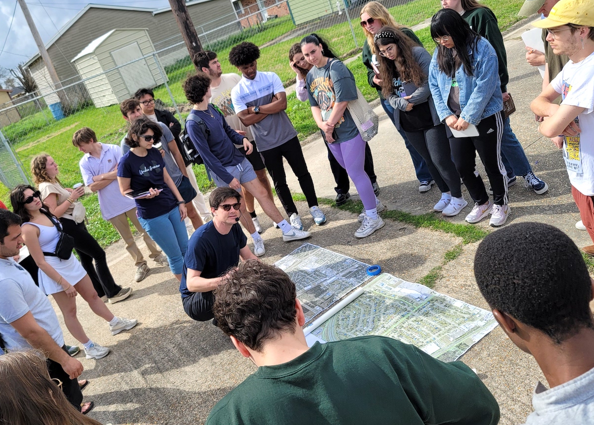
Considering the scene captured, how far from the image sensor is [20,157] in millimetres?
18026

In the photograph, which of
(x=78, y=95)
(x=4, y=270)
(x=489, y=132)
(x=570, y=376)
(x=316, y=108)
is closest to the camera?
(x=570, y=376)

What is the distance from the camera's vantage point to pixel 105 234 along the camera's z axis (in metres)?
7.70

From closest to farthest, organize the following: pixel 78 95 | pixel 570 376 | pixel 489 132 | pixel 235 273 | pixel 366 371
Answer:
pixel 570 376, pixel 366 371, pixel 235 273, pixel 489 132, pixel 78 95

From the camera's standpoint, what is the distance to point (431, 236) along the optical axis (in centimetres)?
446

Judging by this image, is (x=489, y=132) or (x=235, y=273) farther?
(x=489, y=132)

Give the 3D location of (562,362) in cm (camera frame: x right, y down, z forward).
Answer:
(67, 38, 127)

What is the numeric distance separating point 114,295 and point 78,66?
2501 cm

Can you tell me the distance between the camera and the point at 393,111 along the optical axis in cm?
474

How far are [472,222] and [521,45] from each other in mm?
5868

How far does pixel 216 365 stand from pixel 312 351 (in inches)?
104

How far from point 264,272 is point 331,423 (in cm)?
59

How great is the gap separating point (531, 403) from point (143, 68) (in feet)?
67.5

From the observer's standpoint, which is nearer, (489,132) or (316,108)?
(489,132)

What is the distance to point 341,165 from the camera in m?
5.05

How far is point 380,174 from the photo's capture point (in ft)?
19.8

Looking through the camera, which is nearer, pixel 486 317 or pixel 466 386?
pixel 466 386

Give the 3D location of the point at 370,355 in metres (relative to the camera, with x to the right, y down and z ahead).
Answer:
(0.23, 0.44, 1.51)

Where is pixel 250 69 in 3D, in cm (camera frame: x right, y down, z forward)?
(-49, -151, 509)

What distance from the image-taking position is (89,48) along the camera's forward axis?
82.1ft

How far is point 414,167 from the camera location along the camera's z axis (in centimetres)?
558

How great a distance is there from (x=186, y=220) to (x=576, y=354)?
6.35 m

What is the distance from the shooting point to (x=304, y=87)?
529cm
